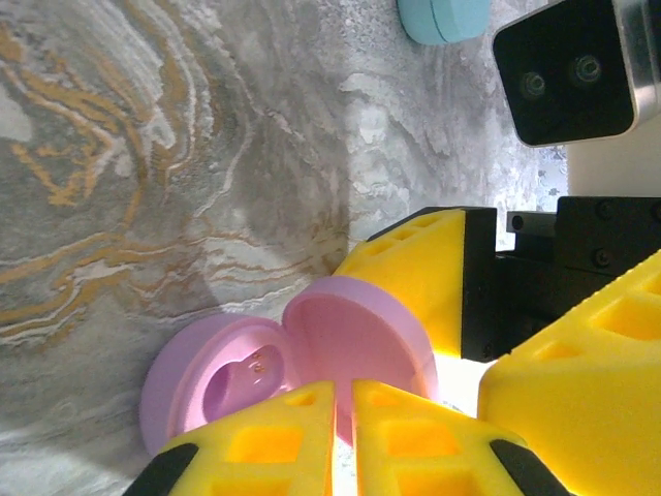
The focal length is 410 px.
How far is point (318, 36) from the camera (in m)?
0.131
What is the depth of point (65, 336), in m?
0.076
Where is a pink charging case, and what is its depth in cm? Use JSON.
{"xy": [345, 331], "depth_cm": 9.8}
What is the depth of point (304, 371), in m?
0.111
